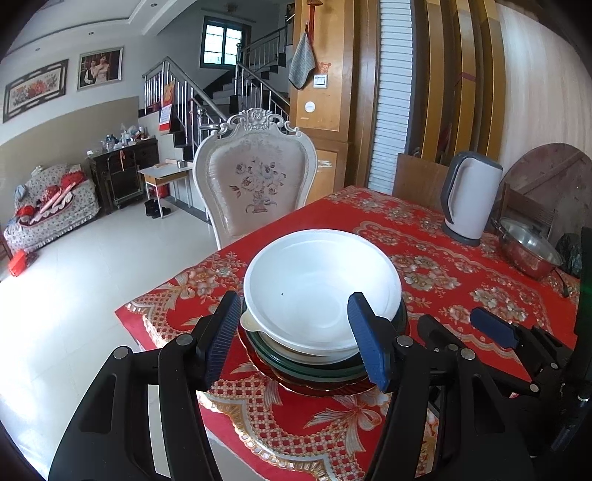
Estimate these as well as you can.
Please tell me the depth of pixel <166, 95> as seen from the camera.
roughly 214.6 centimetres
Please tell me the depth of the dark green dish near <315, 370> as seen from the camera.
roughly 16.4 centimetres
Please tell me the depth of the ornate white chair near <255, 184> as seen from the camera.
roughly 84.3 centimetres
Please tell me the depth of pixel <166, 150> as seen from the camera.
roughly 247.9 centimetres
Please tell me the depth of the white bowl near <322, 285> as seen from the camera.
roughly 26.3 centimetres
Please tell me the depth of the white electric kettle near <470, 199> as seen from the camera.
roughly 46.3 centimetres
